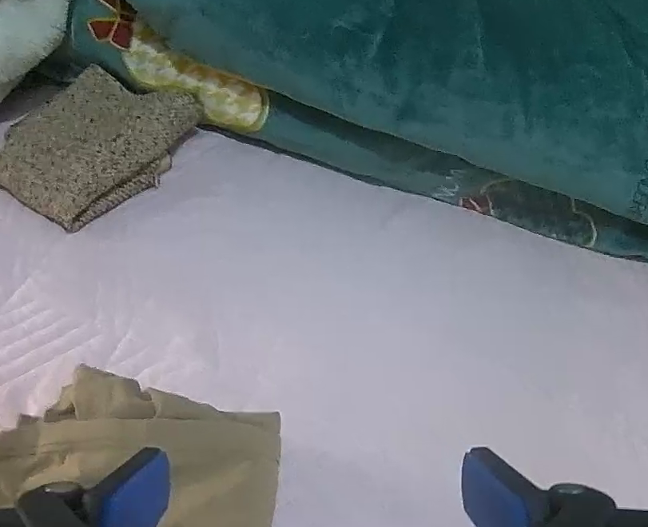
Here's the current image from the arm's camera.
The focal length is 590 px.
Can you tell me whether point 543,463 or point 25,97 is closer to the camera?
I'd say point 543,463.
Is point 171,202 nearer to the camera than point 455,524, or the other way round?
Point 455,524 sits closer.
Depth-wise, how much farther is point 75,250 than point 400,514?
Close to 14.2 cm.
